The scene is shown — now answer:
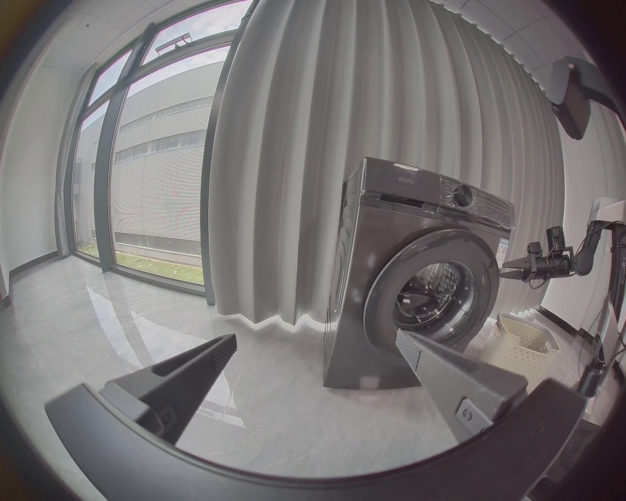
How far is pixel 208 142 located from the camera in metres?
0.76

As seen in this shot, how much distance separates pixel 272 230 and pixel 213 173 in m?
0.41

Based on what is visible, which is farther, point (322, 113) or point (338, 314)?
point (322, 113)

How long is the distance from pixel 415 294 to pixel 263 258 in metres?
0.69

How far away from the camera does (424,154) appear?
0.71 metres

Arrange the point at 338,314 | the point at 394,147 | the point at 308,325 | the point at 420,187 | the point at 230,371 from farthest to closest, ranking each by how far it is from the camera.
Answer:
the point at 308,325 → the point at 394,147 → the point at 230,371 → the point at 338,314 → the point at 420,187

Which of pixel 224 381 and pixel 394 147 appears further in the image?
pixel 394 147

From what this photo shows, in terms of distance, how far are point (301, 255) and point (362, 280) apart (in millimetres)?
439

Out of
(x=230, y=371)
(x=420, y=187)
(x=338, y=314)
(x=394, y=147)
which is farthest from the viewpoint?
(x=394, y=147)

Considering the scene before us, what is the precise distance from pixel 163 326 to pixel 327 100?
1499 millimetres

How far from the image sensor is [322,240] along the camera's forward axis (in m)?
0.84

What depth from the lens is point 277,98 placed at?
63.0cm

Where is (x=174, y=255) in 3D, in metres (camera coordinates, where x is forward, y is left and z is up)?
(1.170, 1.140, -0.047)

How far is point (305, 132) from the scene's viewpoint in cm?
67.0

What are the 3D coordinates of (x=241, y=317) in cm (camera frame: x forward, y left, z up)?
(97.3, 44.1, -42.4)

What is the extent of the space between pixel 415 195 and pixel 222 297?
3.385 feet

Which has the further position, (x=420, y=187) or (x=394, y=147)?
(x=394, y=147)

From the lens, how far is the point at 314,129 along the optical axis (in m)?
0.68

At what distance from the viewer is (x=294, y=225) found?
31.25 inches

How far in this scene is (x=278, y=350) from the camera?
774 mm

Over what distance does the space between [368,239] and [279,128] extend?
681mm

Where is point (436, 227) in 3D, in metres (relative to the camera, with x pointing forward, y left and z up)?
(0.394, -0.335, 0.061)

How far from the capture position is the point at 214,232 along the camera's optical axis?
801 millimetres
